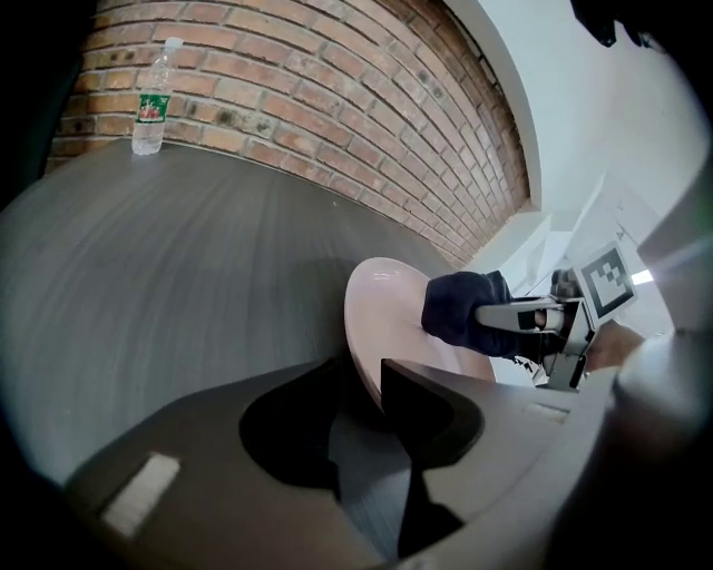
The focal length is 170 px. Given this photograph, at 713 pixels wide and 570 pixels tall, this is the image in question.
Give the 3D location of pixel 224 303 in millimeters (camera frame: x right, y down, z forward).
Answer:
(-105, 17, 111)

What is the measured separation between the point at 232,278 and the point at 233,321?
0.140ft

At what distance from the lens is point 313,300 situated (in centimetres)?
16.7

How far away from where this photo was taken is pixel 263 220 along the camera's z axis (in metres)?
0.206

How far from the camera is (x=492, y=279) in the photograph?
19.3 cm

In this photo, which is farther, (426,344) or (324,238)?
(324,238)

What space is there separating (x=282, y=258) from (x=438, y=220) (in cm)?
76.1

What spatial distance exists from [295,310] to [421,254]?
476 millimetres

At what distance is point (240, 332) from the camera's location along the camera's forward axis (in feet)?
0.347

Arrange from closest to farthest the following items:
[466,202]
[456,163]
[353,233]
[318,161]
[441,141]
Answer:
[353,233] < [318,161] < [441,141] < [456,163] < [466,202]

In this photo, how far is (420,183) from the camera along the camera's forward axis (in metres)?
0.542

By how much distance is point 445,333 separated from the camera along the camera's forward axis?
0.204 m

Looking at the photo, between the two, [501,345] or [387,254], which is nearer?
[501,345]

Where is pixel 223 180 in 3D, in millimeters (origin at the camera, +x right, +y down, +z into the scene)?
(-230, -173, 215)

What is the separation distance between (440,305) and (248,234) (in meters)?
0.254

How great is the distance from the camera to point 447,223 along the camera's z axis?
753 mm

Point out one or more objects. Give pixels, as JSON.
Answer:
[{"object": "clear water bottle", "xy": [154, 96]}]

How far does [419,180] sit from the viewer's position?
21.01 inches
